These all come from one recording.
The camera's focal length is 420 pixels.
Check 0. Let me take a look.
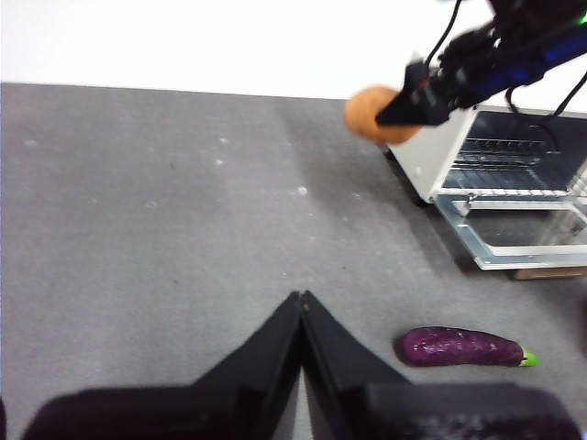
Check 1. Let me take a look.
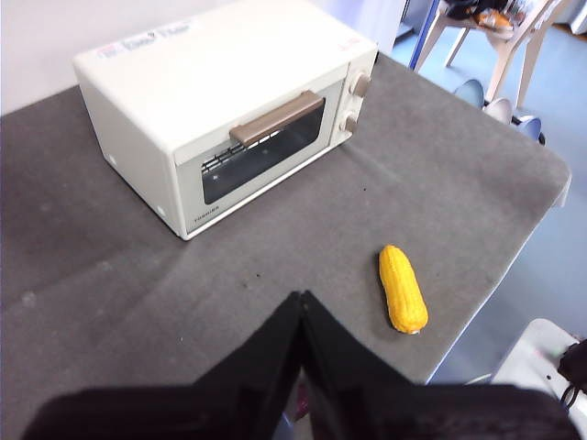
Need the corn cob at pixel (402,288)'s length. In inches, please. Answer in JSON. {"answer_in": 5}
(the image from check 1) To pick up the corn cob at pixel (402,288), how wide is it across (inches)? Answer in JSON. {"answer_in": 2}
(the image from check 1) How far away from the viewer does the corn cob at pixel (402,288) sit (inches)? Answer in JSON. {"answer_in": 22}
